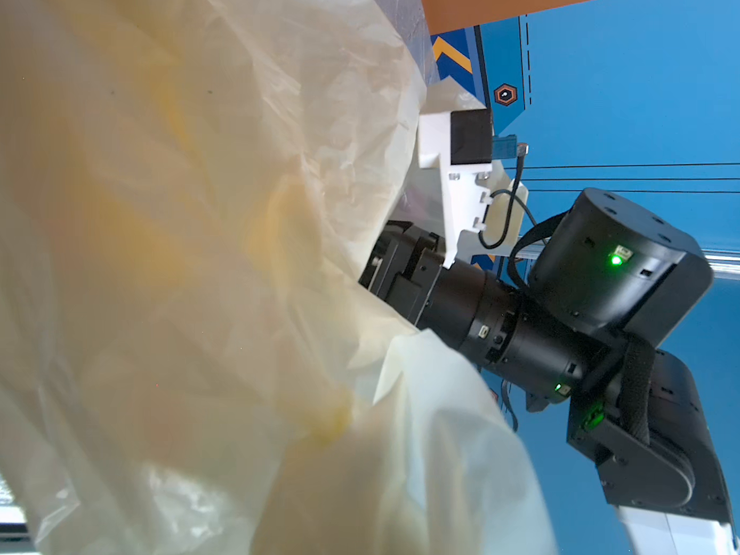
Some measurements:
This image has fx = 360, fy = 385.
- point (727, 377) camera range: 73 cm.
- farther from camera (point (594, 319) vs point (459, 59)): Point (459, 59).
- point (585, 490) observed depth: 74 cm.
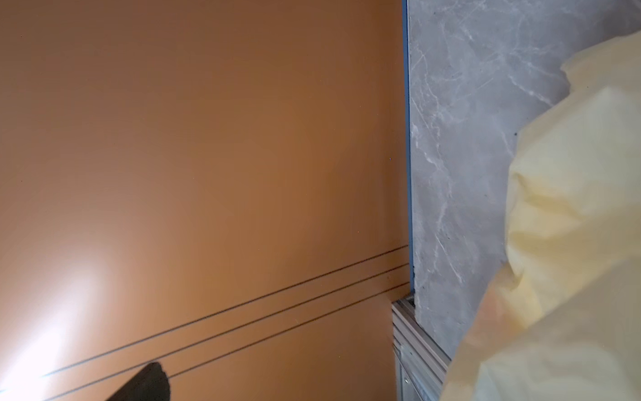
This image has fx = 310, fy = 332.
- point (362, 119) camera range: 43 cm.
- farther from camera (point (445, 71) vs point (272, 339)): Point (272, 339).
- point (126, 177) observed depth: 36 cm.
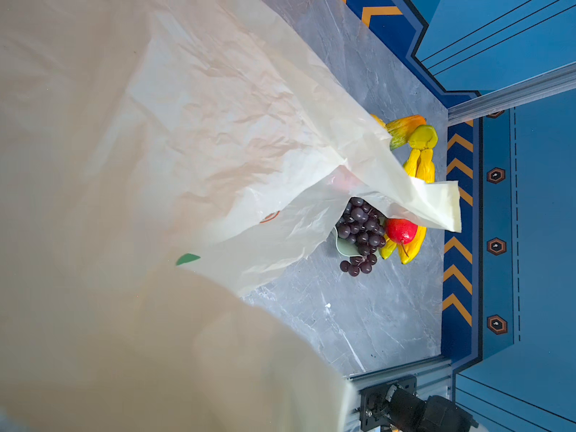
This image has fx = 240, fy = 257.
- point (527, 45) camera range: 58 cm.
- point (504, 158) observed depth: 71 cm.
